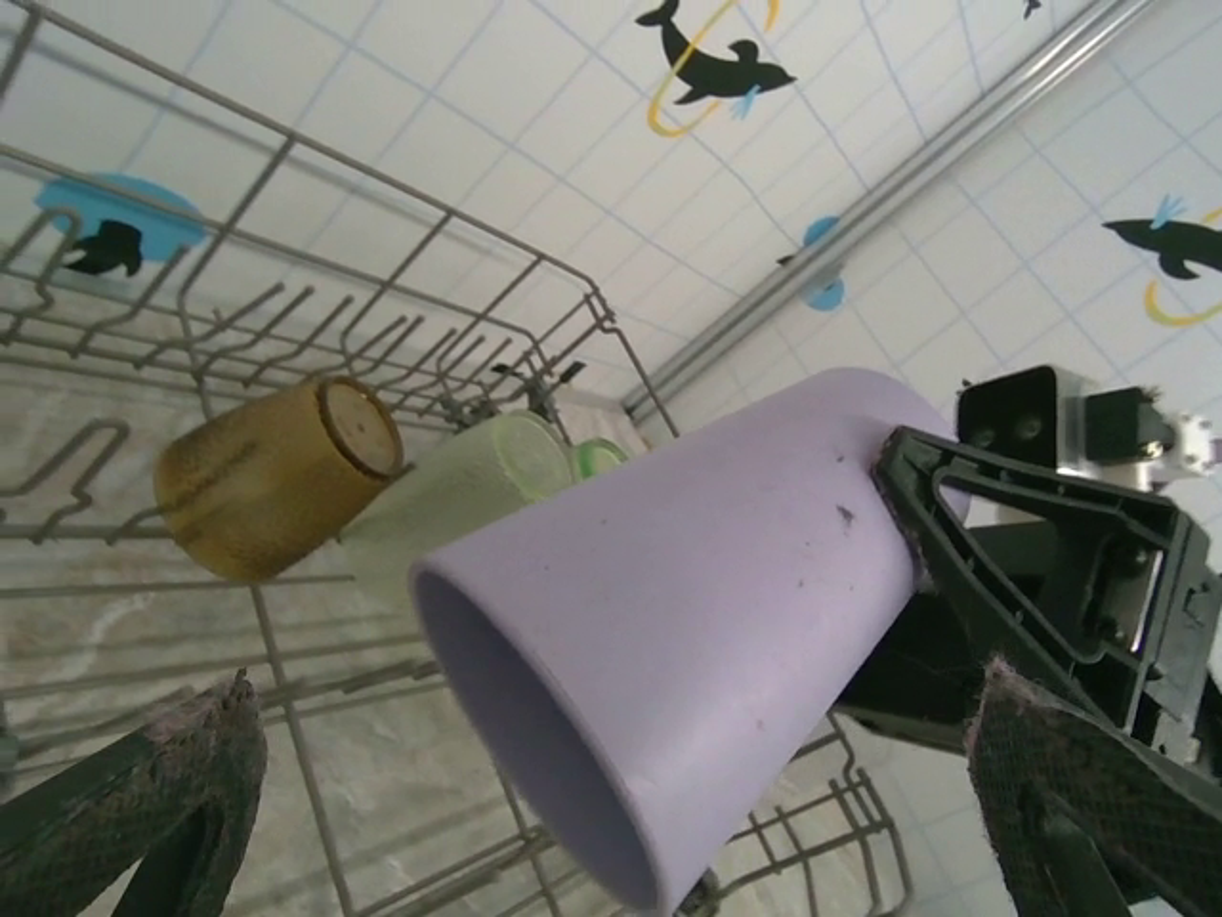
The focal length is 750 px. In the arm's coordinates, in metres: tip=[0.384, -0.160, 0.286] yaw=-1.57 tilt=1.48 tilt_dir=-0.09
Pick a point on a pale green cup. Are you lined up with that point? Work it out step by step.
Pale green cup: pixel (468, 488)
Spot straight below the gripper: below the image
Error right in the image ≈ 0.044 m
Error up in the image ≈ 0.231 m
Image right, in the arm's axes = (cos(yaw), sin(yaw)) = (cos(-1.57), sin(-1.57)) = (0.001, -1.000)
Image up, in the arm's axes = (-sin(yaw), cos(yaw)) = (1.000, 0.001)
Move = error right × image right + error up × image up = 0.044 × (0.001, -1.000) + 0.231 × (1.000, 0.001) = (0.231, -0.044) m
Goal = tip + move = (0.384, -0.160) + (0.231, -0.044) = (0.615, -0.204) m
Length of the move = √(0.231² + (-0.044)²) = 0.235 m
Lined up (within 0.02 m)? 0.235 ≥ 0.02, so no
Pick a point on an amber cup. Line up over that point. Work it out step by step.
Amber cup: pixel (277, 478)
Spot straight below the gripper: below the image
Error right in the image ≈ -0.032 m
Error up in the image ≈ 0.174 m
Image right, in the arm's axes = (cos(yaw), sin(yaw)) = (cos(-1.57), sin(-1.57)) = (0.001, -1.000)
Image up, in the arm's axes = (-sin(yaw), cos(yaw)) = (1.000, 0.001)
Move = error right × image right + error up × image up = -0.032 × (0.001, -1.000) + 0.174 × (1.000, 0.001) = (0.174, 0.032) m
Goal = tip + move = (0.384, -0.160) + (0.174, 0.032) = (0.558, -0.128) m
Length of the move = √(0.174² + 0.032²) = 0.177 m
Lined up to begin with (within 0.02 m)? 0.177 ≥ 0.02, so no
